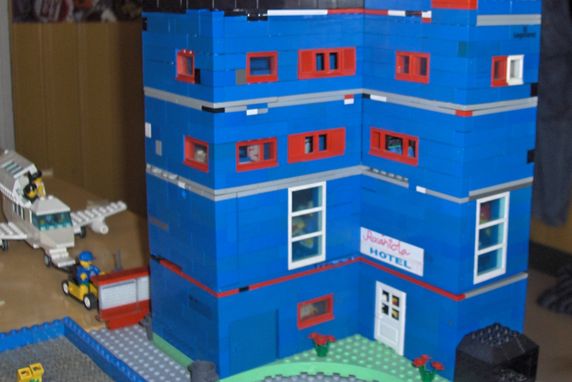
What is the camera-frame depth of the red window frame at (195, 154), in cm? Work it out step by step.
Edge pixels: (185, 135), (208, 171)
True span across the line of sight ~ 2.8 cm
Span in pixels = sqrt((208 - 185)**2 + (171 - 135)**2) = 43 px
Focal length ~ 830 px
Depth = focal length * true span / span in pixels = 830 * 2.8 / 43 = 54.0 cm
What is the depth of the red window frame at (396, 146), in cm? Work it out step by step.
Edge pixels: (370, 141), (417, 151)
True span across the line of sight ~ 3.3 cm
Span in pixels = sqrt((417 - 370)**2 + (151 - 141)**2) = 48 px
Depth = focal length * true span / span in pixels = 830 * 3.3 / 48 = 57.1 cm
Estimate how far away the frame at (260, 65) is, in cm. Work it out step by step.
Edge pixels: (246, 68), (277, 68)
True span across the line of sight ~ 2.0 cm
Span in pixels = 277 - 246 = 31 px
Depth = focal length * true span / span in pixels = 830 * 2.0 / 31 = 53.5 cm
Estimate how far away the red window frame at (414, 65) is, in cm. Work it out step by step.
Edge pixels: (395, 67), (429, 67)
True span across the line of sight ~ 2.2 cm
Span in pixels = 429 - 395 = 34 px
Depth = focal length * true span / span in pixels = 830 * 2.2 / 34 = 53.7 cm
